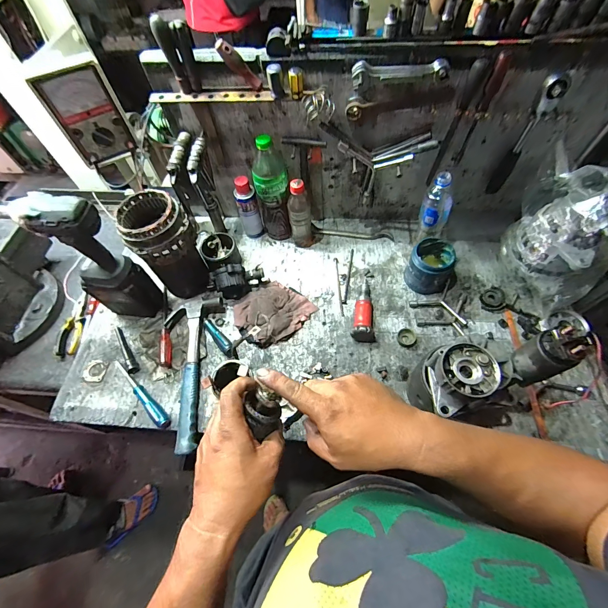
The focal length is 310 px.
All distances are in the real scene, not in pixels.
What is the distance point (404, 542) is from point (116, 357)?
68.1cm

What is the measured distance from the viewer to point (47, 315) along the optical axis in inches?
30.99

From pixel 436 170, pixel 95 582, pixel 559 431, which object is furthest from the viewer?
pixel 95 582

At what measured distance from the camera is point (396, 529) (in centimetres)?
28.9

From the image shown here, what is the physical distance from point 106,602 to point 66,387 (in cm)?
103.7

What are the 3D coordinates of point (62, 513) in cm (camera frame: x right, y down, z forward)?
(-73.0, 63.4, 94.8)

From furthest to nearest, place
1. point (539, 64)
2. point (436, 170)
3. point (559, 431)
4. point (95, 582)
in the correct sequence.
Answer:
point (95, 582) → point (436, 170) → point (559, 431) → point (539, 64)

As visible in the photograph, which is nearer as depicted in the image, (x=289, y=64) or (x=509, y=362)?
(x=509, y=362)

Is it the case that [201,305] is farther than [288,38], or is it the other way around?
[201,305]

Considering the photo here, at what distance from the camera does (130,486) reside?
1361mm

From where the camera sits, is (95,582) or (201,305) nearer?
(201,305)

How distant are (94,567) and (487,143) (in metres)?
1.831

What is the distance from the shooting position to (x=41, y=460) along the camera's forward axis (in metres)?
1.434

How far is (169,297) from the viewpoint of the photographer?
31.12 inches

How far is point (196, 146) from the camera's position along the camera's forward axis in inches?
25.62

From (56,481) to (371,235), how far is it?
5.535 ft

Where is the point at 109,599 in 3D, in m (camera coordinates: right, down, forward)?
(-0.717, 1.089, 1.153)

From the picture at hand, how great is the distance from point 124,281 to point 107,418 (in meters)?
0.288

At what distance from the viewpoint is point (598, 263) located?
23.55 inches

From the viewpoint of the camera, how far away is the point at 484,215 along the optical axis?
783mm

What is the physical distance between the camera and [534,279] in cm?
68.2

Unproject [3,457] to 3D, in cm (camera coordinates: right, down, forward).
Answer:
(-136.3, 69.8, 142.1)

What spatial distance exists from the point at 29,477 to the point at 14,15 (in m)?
1.777
